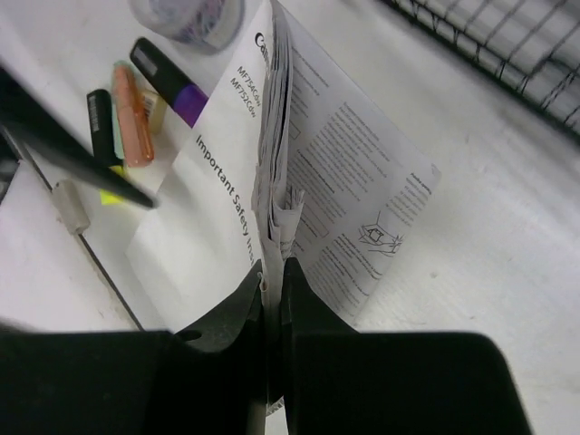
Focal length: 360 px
pixel column 488, row 119 distance to camera: 20.1 cm
pixel column 382, row 307 / pixel column 556, row 211 distance: 11.4 cm
viewer distance to pixel column 382, row 307: 23.8 cm
range to pixel column 166, row 317: 32.6 cm
farther object (pixel column 194, row 87 | pixel column 37, row 273): pixel column 37, row 273
real distance pixel column 166, row 317 to pixel column 488, row 119: 29.6 cm
pixel column 556, row 211 range from camera: 19.1 cm
